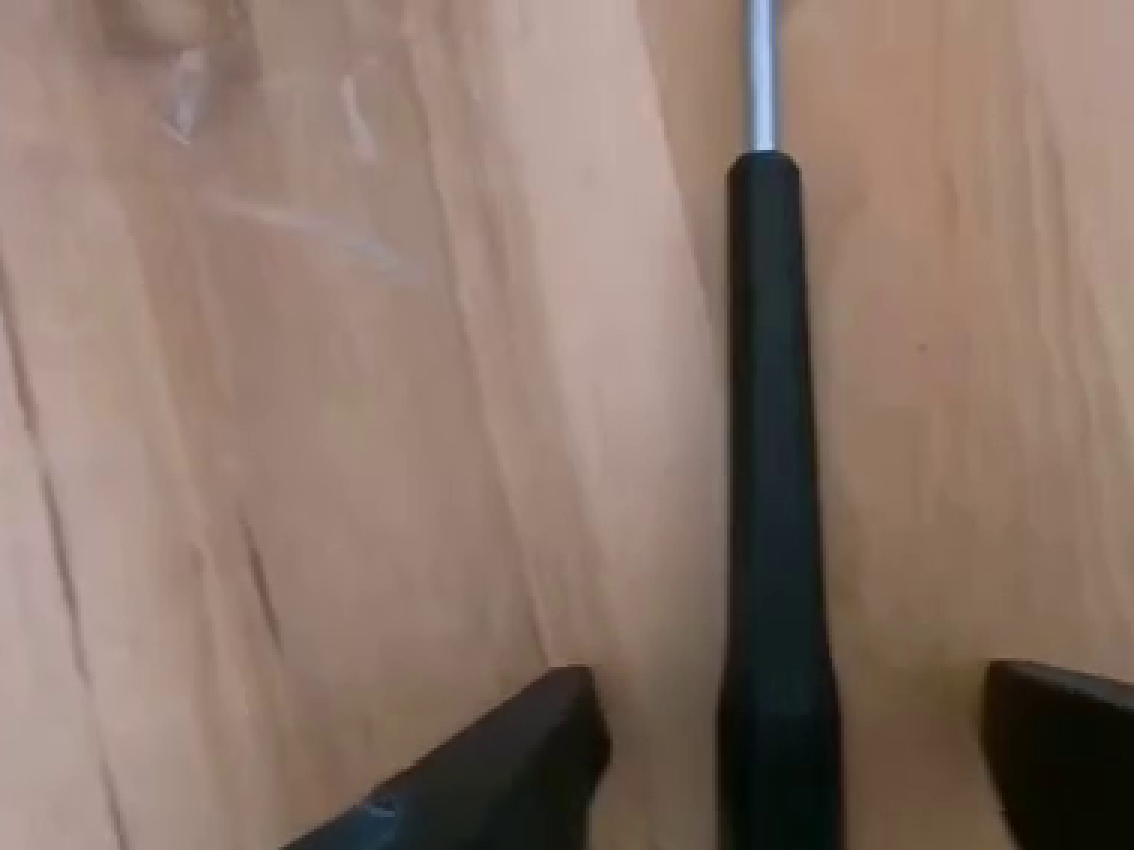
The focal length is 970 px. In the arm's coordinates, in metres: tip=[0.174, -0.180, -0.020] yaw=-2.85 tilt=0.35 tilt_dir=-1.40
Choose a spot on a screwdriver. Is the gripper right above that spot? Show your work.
Screwdriver: at (782, 770)
Going straight down, the gripper lands at: (789, 714)
Offset right in the image ≈ -0.003 m
Offset up in the image ≈ -0.002 m
Image right, in the arm's axes = (cos(yaw), sin(yaw)) = (cos(-2.85), sin(-2.85)) = (-0.958, -0.287)
Image up, in the arm's axes = (-sin(yaw), cos(yaw)) = (0.287, -0.958)
Move = offset right · image right + offset up · image up = -0.003 · (-0.958, -0.287) + (-0.002) · (0.287, -0.958) = (0.002, 0.003) m
New position = tip + move = (0.174, -0.180) + (0.002, 0.003) = (0.176, -0.177) m
Length of the move = √(0.002² + 0.003²) = 0.004 m
Lined up (within 0.02 m)? 0.004 < 0.02, so yes
